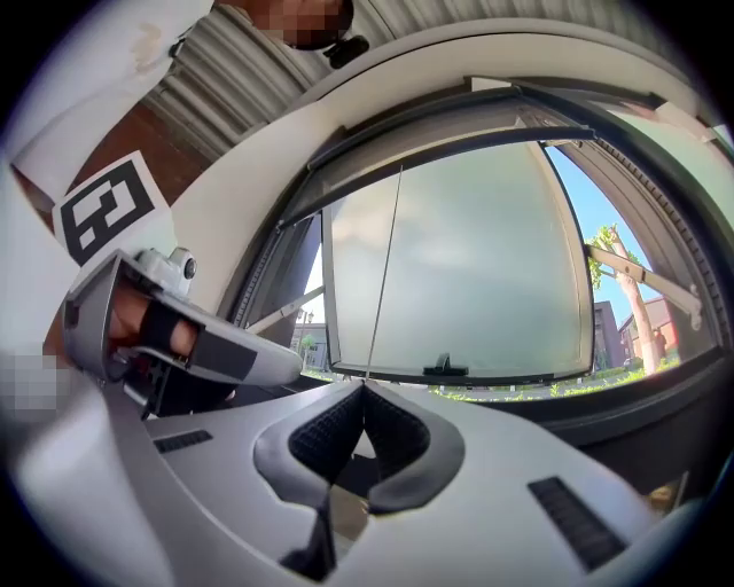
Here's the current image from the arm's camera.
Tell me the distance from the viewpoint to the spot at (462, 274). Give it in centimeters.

43.2 centimeters from the camera.

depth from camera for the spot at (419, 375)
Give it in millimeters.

430 millimeters, roughly.

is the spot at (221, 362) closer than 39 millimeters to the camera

No

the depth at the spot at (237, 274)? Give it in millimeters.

Estimated at 410 millimeters.

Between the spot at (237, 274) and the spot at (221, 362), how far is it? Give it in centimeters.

Just about 43.7 centimeters.

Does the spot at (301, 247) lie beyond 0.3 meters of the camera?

Yes

